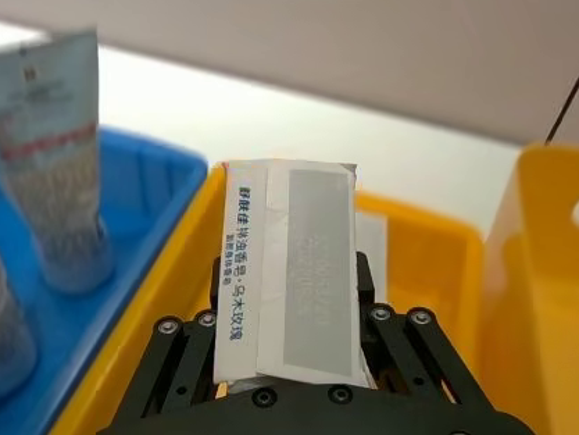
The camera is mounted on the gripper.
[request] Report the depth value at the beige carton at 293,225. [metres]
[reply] 0.152 m
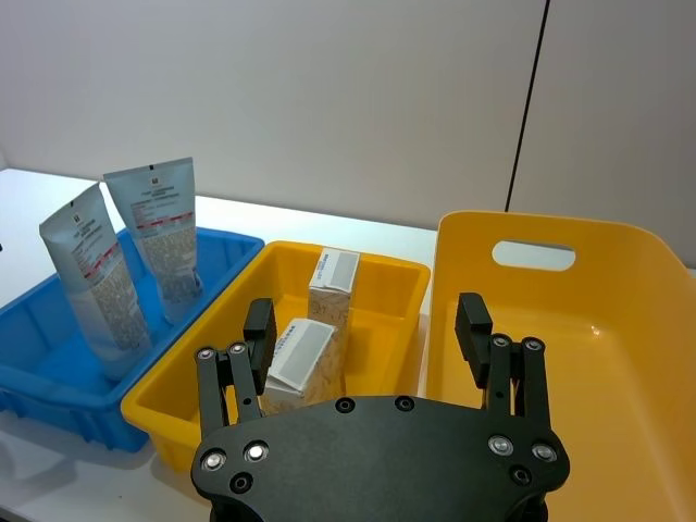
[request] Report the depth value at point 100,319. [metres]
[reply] 0.348 m
